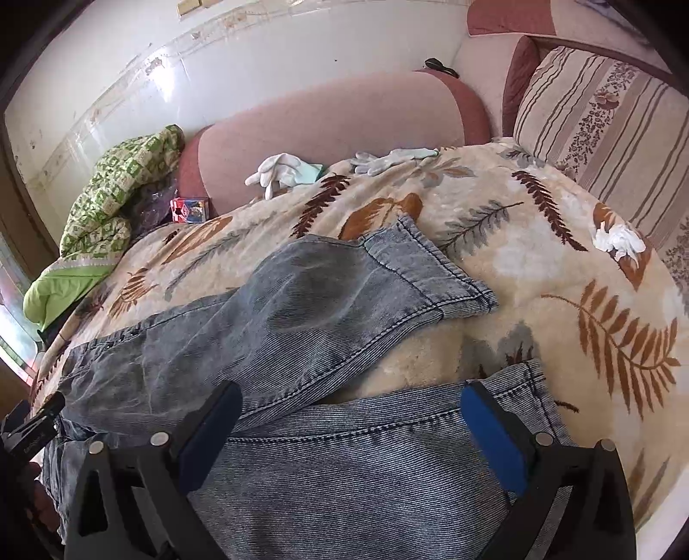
Let me know the depth of pixel [265, 289].
1: 1.9 in 2: 8.9 in 3: 4.1 in

2

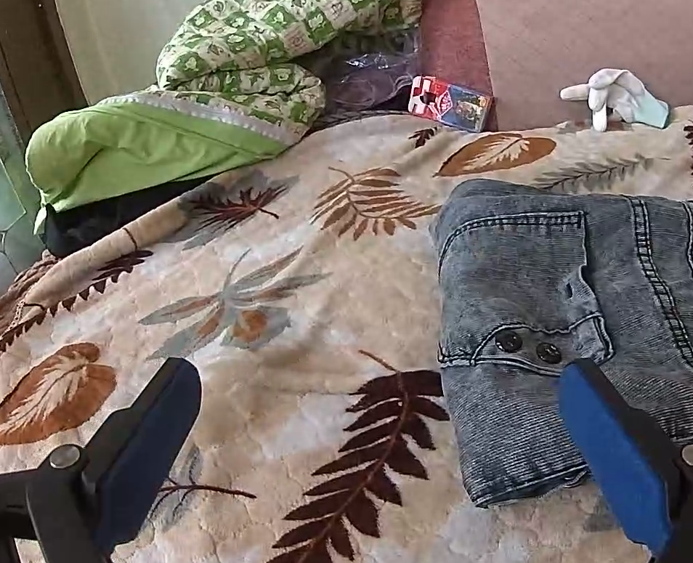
Let me know the depth of pixel [148, 66].
1: 8.9 in 2: 76.8 in 3: 37.4 in 4: 18.2 in

3

